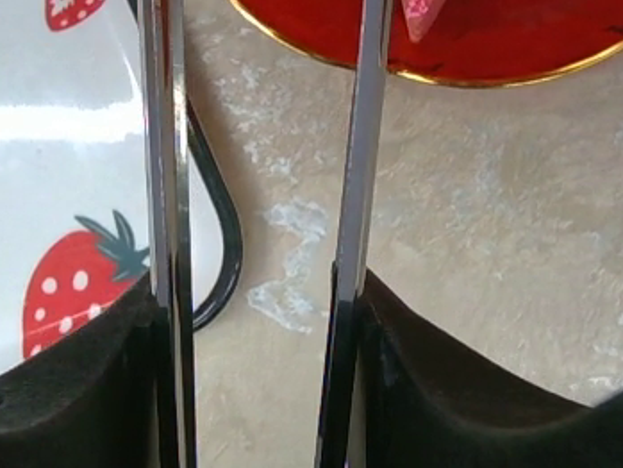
Input: Give me the depth of pixel (x=97, y=343).
Output: 9.5 cm.
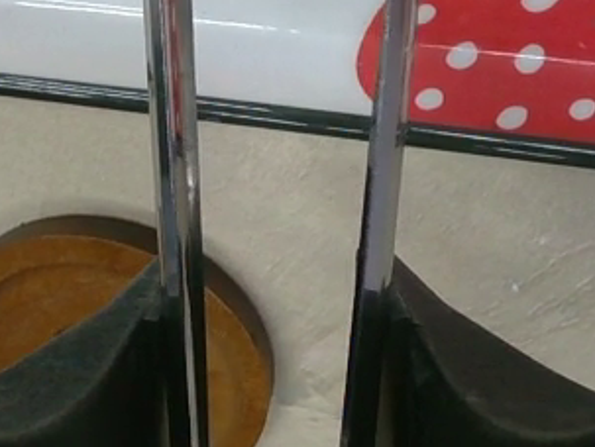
Input: Give me the depth of pixel (x=366, y=44).
Output: 19.1 cm.
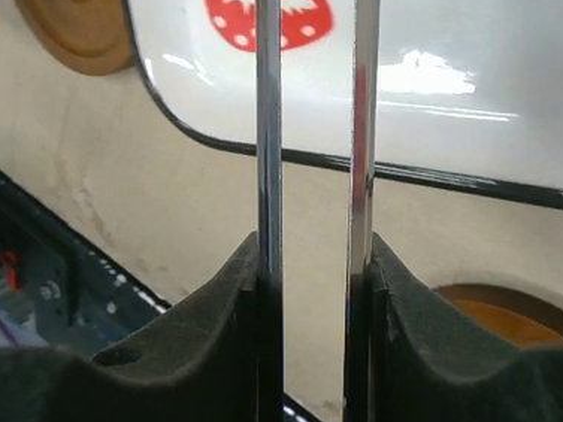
Input: Give me the depth of pixel (x=91, y=342).
Output: 42.3 cm.
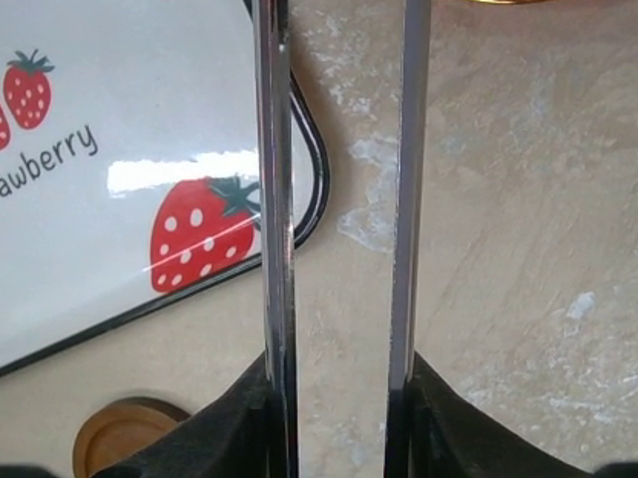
Input: Give me the depth of pixel (x=508, y=477).
Output: 6.8 cm.
